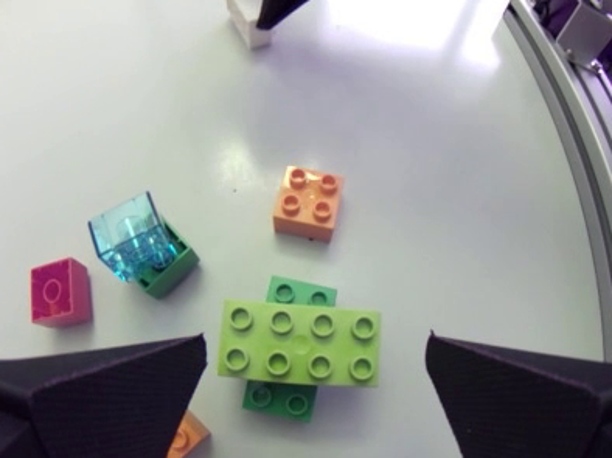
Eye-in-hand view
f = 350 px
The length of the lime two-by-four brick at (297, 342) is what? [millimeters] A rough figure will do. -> 62
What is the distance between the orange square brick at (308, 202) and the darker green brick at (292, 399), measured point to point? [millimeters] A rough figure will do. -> 95
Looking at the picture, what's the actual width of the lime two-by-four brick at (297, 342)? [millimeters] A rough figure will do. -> 31
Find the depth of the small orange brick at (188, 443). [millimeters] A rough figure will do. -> 135
